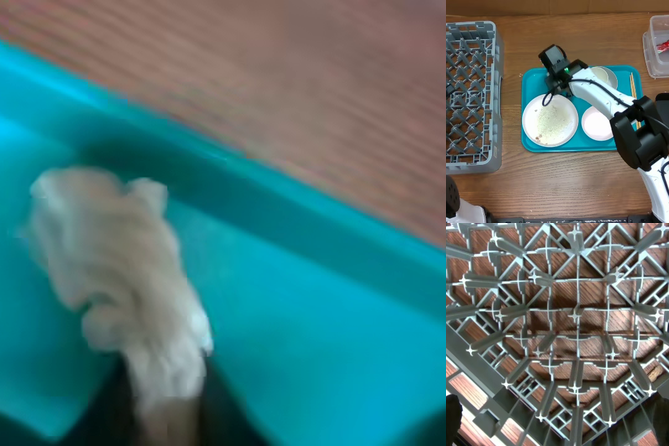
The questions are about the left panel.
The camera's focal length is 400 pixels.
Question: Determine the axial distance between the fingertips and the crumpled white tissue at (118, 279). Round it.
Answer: The crumpled white tissue at (118, 279): 0.01 m.

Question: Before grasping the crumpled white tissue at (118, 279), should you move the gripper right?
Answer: No.

